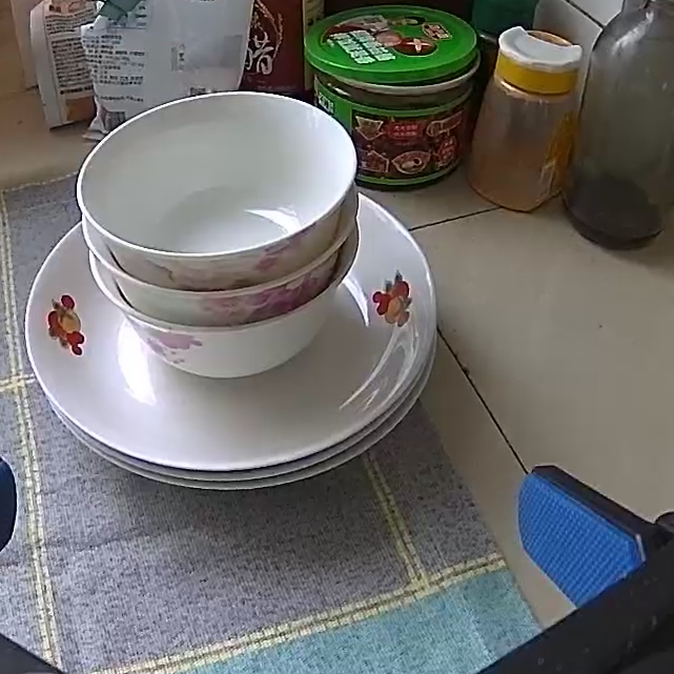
The green-lidded jar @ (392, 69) is placed, relative to the plain white bowl @ (223, 188), to the right in this shot.
The green-lidded jar is the target; the vertical direction the plain white bowl @ (223, 188) needs to travel in the image is up.
